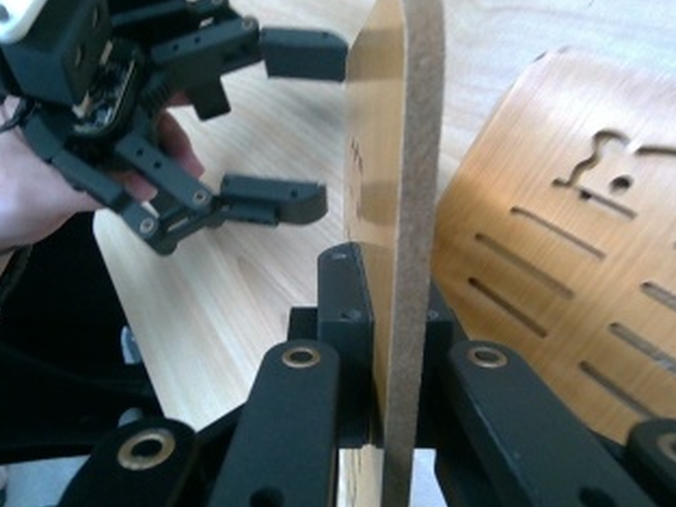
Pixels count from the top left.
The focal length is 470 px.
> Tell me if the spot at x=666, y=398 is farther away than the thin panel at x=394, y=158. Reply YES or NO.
YES
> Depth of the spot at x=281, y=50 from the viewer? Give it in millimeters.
212 mm
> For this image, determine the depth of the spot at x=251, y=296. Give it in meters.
0.284 m
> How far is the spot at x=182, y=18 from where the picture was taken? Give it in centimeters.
21.3 cm
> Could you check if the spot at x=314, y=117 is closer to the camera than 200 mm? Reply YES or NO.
NO
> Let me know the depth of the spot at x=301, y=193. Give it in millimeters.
177 mm
